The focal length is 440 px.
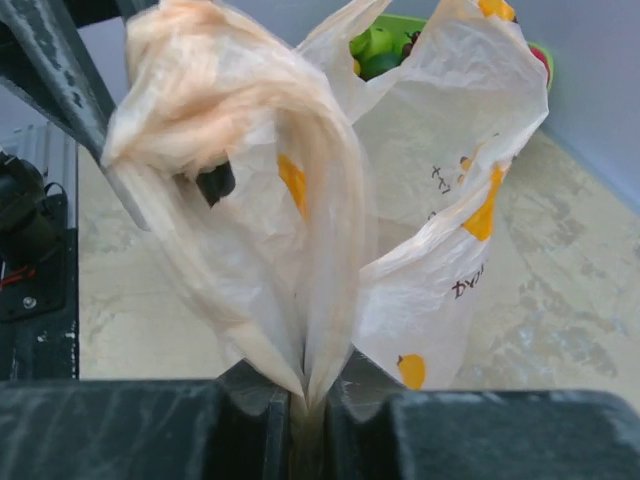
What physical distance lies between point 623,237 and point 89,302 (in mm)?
662

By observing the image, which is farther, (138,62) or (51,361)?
(51,361)

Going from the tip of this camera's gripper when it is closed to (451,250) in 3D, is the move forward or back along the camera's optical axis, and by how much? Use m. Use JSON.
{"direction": "forward", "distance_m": 0.080}

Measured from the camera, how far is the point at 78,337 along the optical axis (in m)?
0.480

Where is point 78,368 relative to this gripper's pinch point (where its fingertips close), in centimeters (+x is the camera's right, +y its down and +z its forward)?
(-25.5, 11.0, 30.9)

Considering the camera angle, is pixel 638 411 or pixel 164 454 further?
pixel 638 411

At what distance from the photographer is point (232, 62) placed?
7.1cm

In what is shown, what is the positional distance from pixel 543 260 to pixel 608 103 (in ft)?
0.878

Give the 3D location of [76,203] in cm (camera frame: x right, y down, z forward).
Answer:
(-34.9, -5.2, 61.4)

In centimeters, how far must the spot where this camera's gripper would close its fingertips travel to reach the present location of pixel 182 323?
37.7

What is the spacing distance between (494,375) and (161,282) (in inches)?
15.28

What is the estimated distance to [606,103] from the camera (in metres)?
0.613

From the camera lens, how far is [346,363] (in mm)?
96

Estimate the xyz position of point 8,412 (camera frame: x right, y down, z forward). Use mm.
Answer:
(-24, 13, 32)

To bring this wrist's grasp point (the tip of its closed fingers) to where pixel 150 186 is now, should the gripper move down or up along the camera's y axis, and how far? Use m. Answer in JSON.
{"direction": "up", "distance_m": 0.037}

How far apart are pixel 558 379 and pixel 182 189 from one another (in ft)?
1.531

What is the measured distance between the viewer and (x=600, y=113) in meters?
0.626

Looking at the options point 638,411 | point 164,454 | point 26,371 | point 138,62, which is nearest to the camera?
point 164,454

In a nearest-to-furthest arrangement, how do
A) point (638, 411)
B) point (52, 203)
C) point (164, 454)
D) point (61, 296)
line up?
point (164, 454) → point (638, 411) → point (61, 296) → point (52, 203)

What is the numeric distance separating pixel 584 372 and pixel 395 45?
58.9cm

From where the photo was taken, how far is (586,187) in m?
0.605

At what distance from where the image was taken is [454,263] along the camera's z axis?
231 mm

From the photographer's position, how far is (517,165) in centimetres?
63.7

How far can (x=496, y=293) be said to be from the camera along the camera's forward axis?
0.500 m

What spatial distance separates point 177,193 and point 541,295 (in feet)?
1.669

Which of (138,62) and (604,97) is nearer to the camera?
(138,62)

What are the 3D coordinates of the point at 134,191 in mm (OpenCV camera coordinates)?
(-31, -8, 71)
